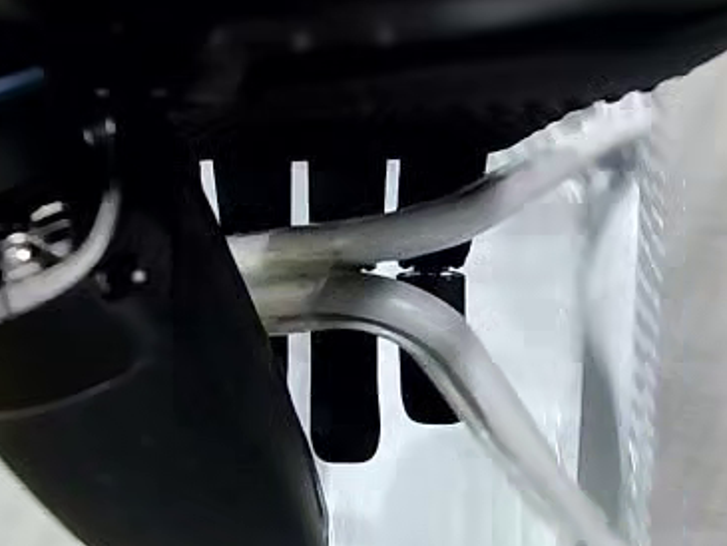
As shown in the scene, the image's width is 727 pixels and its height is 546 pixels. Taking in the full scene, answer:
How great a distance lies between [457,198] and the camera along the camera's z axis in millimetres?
105

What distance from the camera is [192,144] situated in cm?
6.5

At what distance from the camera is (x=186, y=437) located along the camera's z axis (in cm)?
6.2

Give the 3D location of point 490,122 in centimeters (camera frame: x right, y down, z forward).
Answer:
(1.4, -1.6, 7.2)

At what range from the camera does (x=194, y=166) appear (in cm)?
6.4

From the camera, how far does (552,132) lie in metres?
0.155

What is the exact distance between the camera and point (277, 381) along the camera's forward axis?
0.240ft

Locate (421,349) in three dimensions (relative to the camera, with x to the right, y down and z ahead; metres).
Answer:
(0.010, 0.014, 0.107)

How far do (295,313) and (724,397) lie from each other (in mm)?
593

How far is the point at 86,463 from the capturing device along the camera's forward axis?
0.197 ft

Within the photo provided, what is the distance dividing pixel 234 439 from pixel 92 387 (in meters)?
0.017

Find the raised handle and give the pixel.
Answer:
(463, 353)

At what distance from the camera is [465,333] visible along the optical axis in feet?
0.371

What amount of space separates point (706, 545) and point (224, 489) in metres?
0.598
